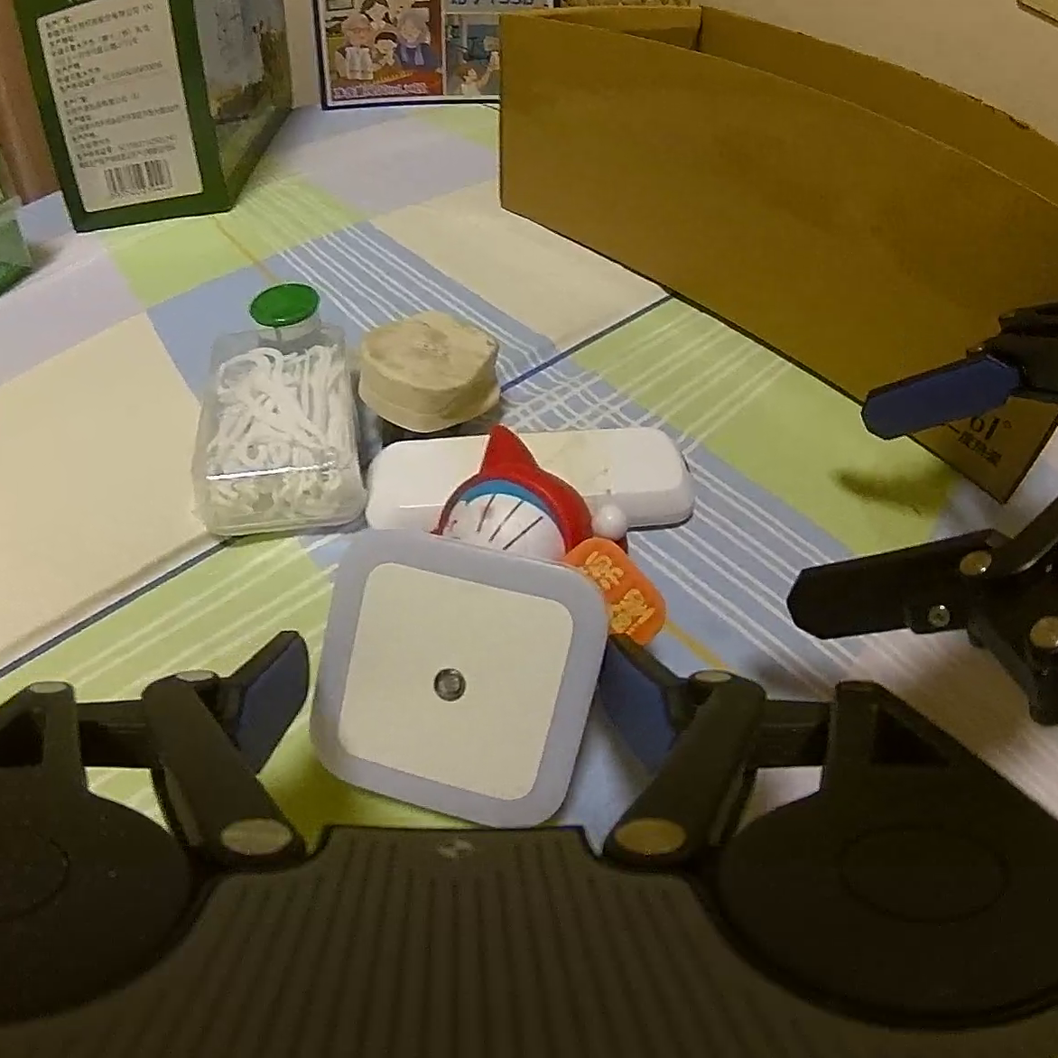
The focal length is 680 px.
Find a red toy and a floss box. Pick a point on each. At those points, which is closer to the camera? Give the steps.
Red toy: pixel (518, 521), depth ≈ 17.8 cm
Floss box: pixel (279, 440), depth ≈ 22.4 cm
Depths: 17.8 < 22.4
Closer: red toy
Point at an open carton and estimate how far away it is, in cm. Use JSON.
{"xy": [789, 178], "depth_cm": 24.3}
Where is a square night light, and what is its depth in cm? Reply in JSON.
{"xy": [459, 683], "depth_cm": 14.9}
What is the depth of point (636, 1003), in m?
0.04
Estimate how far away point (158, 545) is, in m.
0.23
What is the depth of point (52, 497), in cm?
24.1
